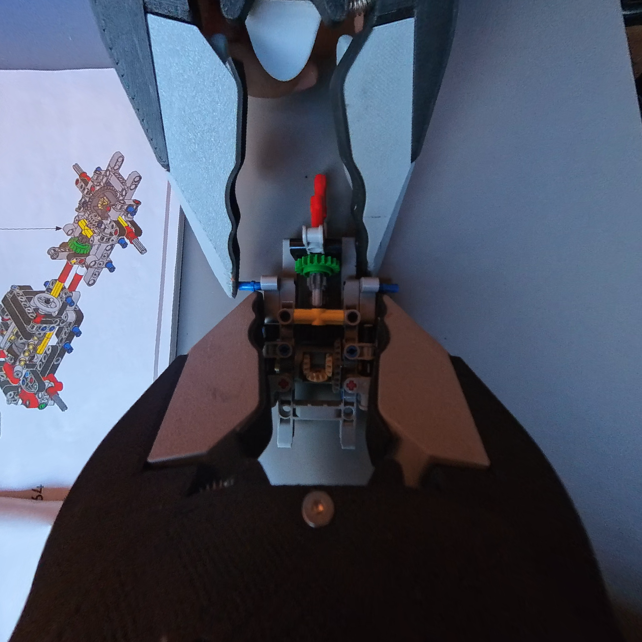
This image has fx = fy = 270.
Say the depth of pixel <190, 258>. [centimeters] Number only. 16.3
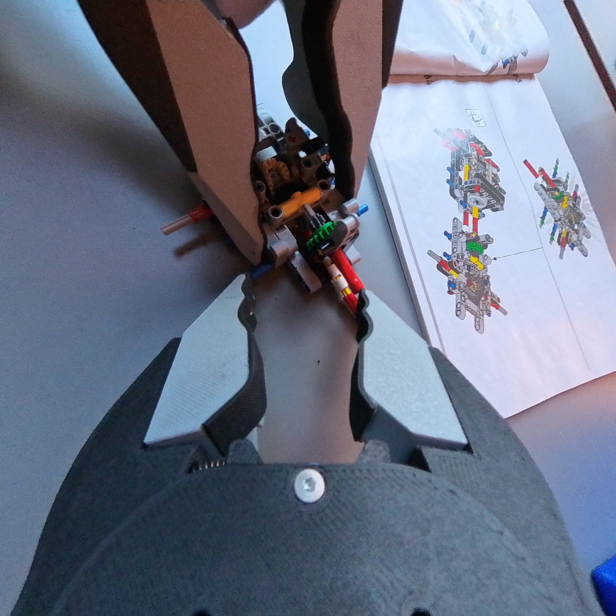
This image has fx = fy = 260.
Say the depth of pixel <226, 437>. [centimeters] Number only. 6.6
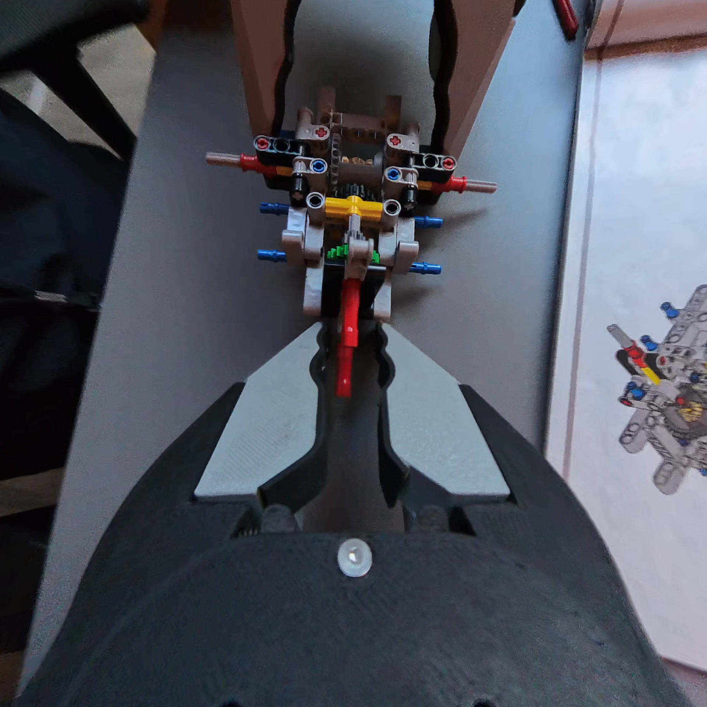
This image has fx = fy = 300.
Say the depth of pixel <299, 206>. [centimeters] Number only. 13.1
